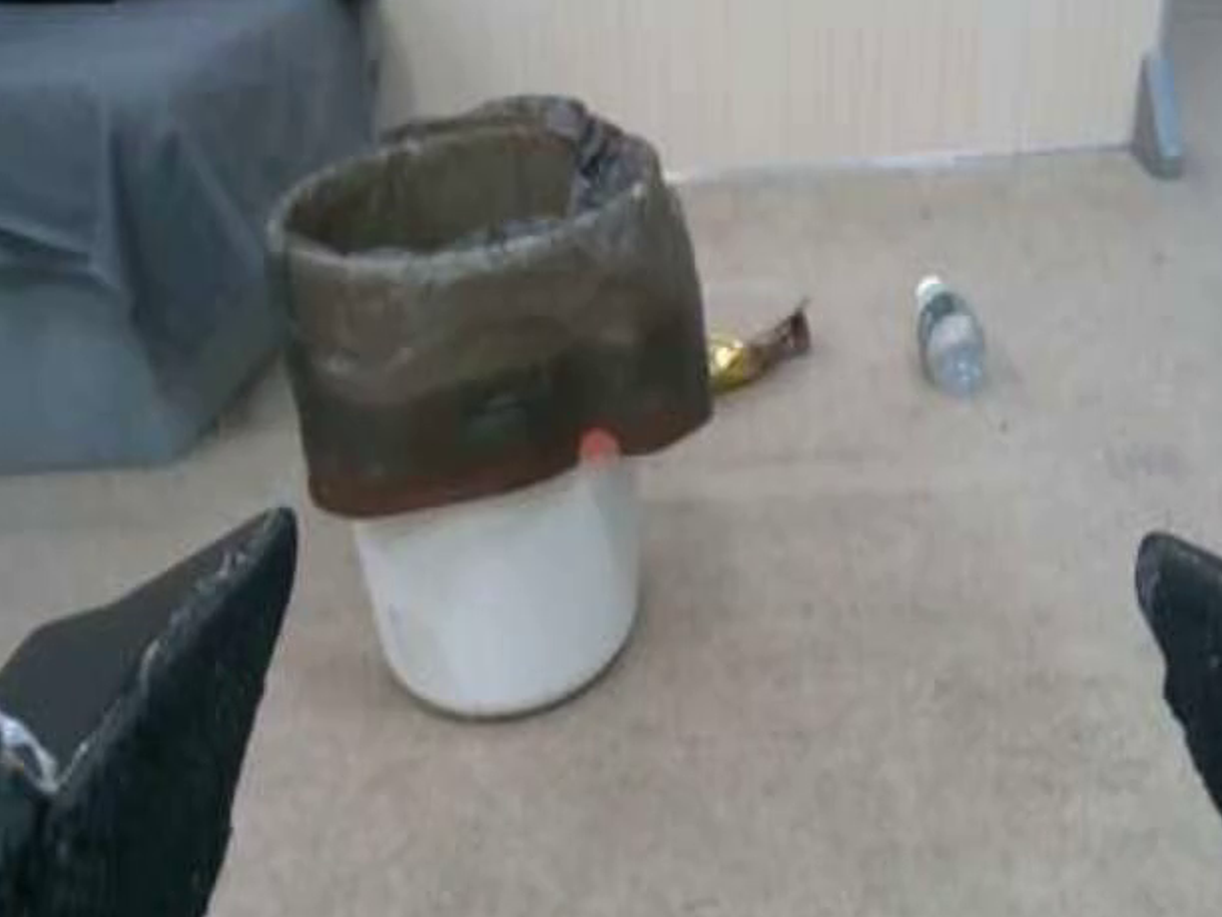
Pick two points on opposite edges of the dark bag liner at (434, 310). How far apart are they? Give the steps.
Real span ≈ 25.5 cm
Endpoints: (287, 338), (693, 263)
Span in pixels = √((693 - 287)² + (338 - 263)²) = 413 px
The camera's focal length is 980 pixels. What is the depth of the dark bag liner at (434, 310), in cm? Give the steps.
Distance from the camera = focal length · real span / span in pixels = 980 · 25.5 / 413 = 60.5 cm
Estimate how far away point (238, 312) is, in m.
1.037
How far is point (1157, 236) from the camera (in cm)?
115.9
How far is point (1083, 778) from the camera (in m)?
0.581
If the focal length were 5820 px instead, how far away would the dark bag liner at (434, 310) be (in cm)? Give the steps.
Distance from the camera = focal length · real span / span in pixels = 5820 · 25.5 / 413 = 359.3 cm
